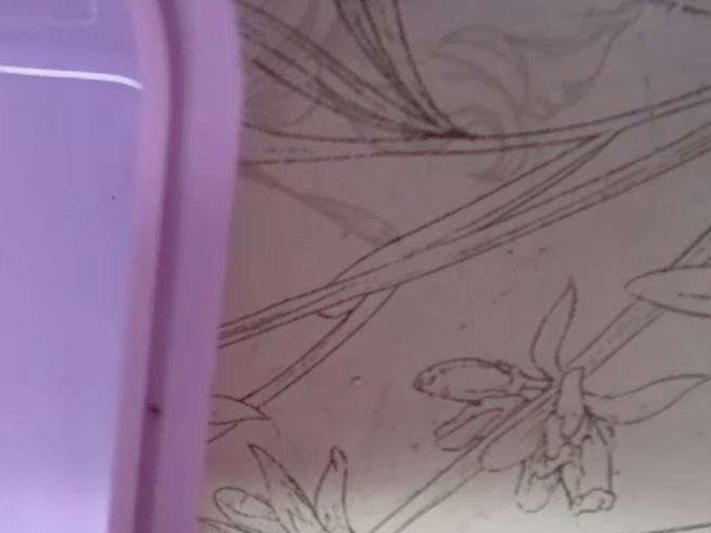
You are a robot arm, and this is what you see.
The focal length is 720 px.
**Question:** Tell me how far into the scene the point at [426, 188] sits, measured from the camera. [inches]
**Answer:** 5.6 in or so.

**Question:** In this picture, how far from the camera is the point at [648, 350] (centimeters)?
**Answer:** Around 14.9 cm.

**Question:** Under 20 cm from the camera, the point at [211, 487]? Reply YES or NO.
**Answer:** YES

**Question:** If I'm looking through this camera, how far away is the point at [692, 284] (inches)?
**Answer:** Its depth is about 5.9 in.

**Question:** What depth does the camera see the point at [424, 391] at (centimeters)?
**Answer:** Its depth is about 14.3 cm.

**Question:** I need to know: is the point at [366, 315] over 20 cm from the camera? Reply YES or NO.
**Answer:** NO

